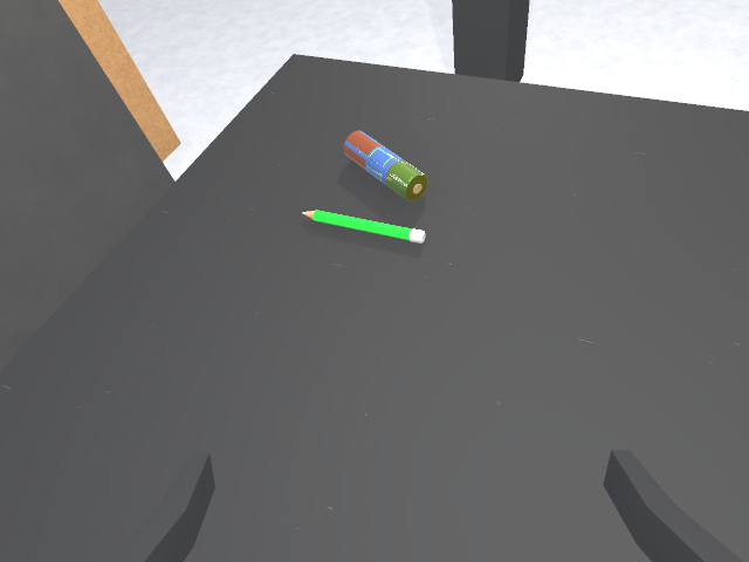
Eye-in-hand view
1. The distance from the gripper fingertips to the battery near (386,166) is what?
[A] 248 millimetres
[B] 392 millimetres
A
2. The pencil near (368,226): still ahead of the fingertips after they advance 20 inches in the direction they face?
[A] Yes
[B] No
B
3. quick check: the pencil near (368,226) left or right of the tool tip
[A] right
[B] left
B
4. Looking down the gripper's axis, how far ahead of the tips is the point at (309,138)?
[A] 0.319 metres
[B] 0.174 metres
A
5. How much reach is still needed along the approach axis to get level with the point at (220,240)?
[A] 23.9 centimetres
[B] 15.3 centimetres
A
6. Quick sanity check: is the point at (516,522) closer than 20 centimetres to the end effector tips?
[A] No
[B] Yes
B
